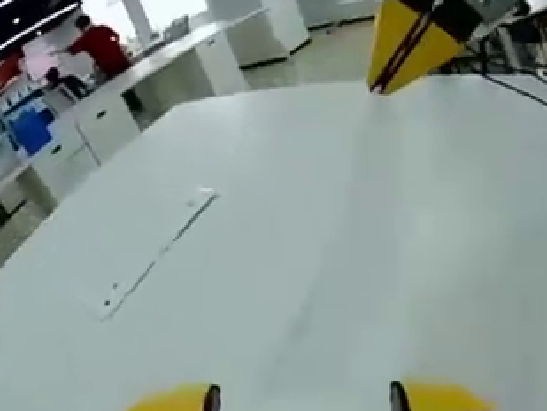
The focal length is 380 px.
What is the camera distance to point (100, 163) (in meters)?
2.367

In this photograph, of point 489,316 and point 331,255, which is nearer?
point 489,316

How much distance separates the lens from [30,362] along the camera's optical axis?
0.491 m

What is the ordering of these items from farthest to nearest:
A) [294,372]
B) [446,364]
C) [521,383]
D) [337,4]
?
1. [337,4]
2. [294,372]
3. [446,364]
4. [521,383]

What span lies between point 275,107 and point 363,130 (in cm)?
31.7

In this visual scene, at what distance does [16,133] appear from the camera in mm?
2031

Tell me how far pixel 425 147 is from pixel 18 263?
98.3 cm

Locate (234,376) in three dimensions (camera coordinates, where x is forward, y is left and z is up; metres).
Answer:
(0.360, 0.043, -0.177)

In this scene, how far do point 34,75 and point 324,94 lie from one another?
6699 millimetres

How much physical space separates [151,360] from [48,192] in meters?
2.223

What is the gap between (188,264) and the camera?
1.771ft

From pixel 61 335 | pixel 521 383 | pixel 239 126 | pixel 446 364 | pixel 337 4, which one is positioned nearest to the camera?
pixel 521 383

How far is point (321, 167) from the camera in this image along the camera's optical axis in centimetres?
61.0

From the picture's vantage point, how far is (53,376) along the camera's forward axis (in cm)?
44.8

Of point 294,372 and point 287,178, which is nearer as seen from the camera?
point 294,372

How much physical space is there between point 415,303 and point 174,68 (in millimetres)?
3171

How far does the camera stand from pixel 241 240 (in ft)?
1.760

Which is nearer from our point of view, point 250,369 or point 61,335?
point 250,369

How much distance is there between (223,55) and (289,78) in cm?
70.7

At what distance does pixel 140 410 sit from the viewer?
8.6 centimetres

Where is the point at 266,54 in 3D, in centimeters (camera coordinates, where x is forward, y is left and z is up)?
(416.0, 10.2, 177.8)

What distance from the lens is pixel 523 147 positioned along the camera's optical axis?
0.455 metres

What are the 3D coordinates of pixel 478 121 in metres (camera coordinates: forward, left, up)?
(0.547, -0.340, 0.143)
